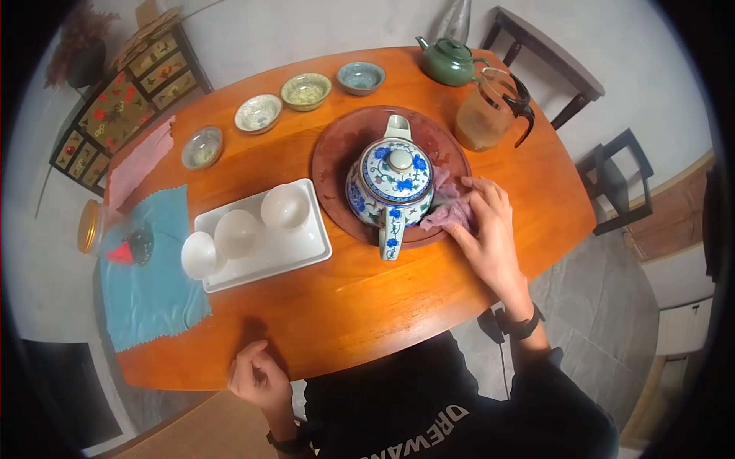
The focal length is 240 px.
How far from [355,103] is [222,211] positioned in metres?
0.298

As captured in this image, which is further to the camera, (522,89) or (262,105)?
(262,105)

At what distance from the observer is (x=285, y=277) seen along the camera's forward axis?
311mm

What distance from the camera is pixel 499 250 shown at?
25.7 centimetres

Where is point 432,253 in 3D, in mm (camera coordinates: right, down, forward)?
(102, 45, 329)

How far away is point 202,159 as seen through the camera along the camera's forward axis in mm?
339

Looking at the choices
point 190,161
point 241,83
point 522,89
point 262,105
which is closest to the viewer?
point 522,89

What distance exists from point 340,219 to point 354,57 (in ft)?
1.242

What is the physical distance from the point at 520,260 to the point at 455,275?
0.127 m

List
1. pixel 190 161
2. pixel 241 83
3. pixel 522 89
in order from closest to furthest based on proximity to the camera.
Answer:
pixel 522 89 < pixel 190 161 < pixel 241 83

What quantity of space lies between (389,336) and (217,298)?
26.0 centimetres

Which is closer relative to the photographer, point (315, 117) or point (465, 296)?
point (465, 296)

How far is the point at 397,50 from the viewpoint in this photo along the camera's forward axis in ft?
1.483

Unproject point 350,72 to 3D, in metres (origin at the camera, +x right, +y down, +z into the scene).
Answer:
(-0.022, -0.293, 0.392)

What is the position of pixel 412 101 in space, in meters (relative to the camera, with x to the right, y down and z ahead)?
(0.099, -0.236, 0.407)

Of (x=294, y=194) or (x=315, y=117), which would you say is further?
(x=315, y=117)

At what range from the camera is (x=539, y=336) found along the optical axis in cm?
24.1

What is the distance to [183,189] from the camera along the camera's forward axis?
0.332 metres

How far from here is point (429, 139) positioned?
0.368m

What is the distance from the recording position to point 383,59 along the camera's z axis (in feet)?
1.435

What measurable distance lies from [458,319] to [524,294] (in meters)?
0.105

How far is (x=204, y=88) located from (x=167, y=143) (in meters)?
0.741

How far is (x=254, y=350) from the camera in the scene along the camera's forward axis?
0.235 meters
